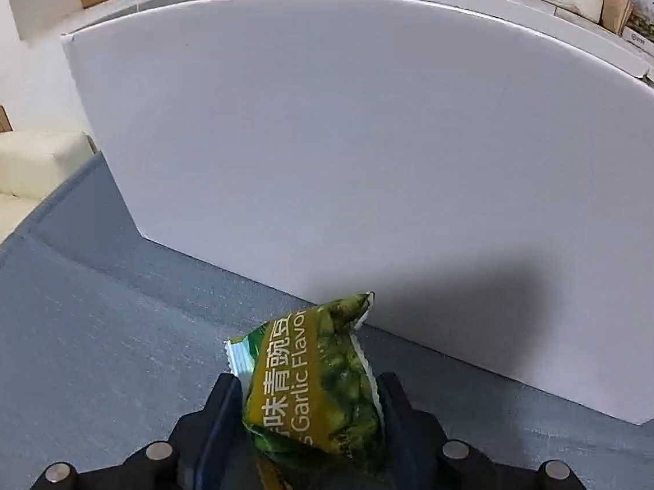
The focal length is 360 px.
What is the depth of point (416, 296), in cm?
11.4
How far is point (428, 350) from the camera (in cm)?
13.5
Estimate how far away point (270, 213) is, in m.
0.12
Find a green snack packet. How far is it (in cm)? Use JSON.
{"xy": [312, 407], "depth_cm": 9.2}
